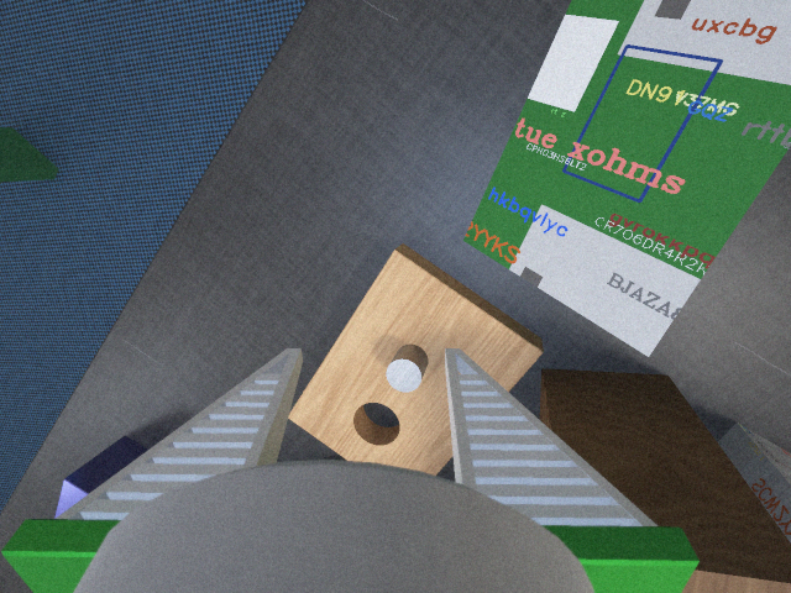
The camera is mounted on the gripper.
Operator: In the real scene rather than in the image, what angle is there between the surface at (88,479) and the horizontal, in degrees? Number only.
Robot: 90
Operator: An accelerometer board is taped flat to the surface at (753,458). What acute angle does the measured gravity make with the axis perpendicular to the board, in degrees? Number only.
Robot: 90
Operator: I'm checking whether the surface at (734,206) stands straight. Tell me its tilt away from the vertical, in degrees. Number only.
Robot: 52
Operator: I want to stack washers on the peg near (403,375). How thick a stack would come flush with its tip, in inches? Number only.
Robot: 0.8
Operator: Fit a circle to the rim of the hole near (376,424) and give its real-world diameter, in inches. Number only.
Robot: 1.1
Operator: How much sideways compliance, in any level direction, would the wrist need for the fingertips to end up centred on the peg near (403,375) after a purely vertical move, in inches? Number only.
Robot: 2.0
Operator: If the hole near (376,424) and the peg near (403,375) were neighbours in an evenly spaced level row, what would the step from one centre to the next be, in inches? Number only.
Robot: 1.8
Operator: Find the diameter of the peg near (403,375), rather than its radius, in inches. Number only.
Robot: 0.7
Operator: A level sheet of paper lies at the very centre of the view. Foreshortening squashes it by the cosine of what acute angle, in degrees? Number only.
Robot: 21
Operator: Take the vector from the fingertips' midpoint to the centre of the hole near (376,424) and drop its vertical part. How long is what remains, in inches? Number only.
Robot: 3.8
